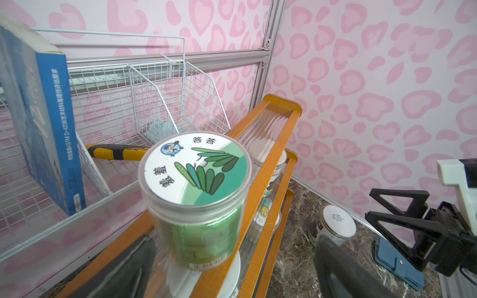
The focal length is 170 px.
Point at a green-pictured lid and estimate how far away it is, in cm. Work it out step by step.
Position in the image: (196, 166)
Opposite edges: (144, 168), (247, 168)
Span in pixels = 247 - 144 = 103 px
Real span ≈ 7.3 cm
Distance from the camera = focal length * real span / span in pixels = 170 * 7.3 / 103 = 12.0 cm
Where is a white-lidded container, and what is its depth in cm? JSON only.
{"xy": [335, 226], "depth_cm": 42.6}
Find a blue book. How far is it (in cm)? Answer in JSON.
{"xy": [40, 94], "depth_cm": 13.4}
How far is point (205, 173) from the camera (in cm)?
11.7
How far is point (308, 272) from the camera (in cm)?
42.9
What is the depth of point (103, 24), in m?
0.244
